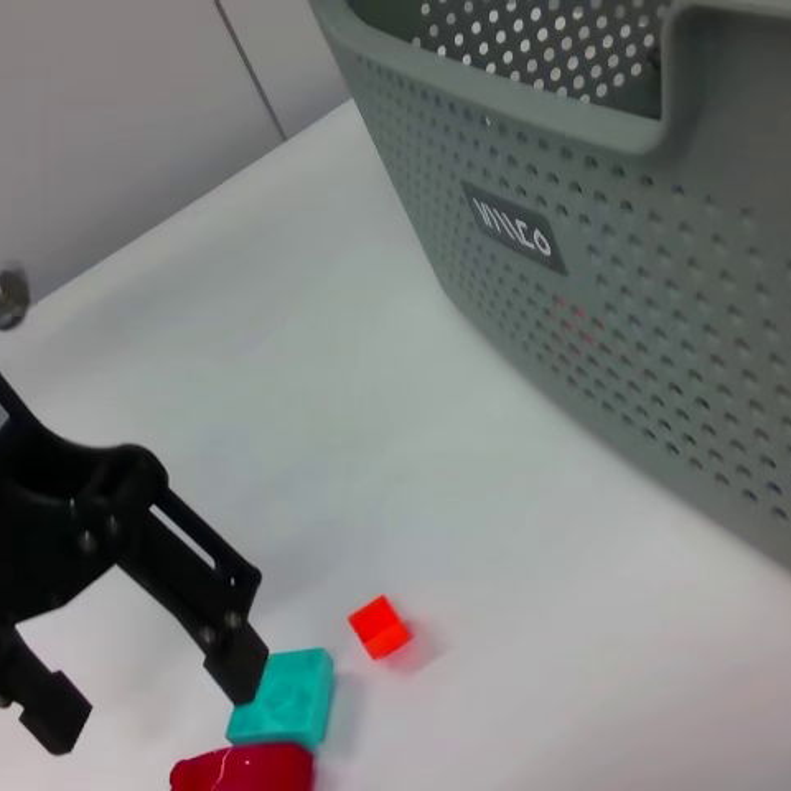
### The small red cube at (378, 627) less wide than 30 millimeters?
yep

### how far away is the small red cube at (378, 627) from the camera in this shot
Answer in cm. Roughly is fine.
Maybe 34 centimeters.

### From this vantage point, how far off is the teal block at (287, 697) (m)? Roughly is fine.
0.33 meters from the camera.

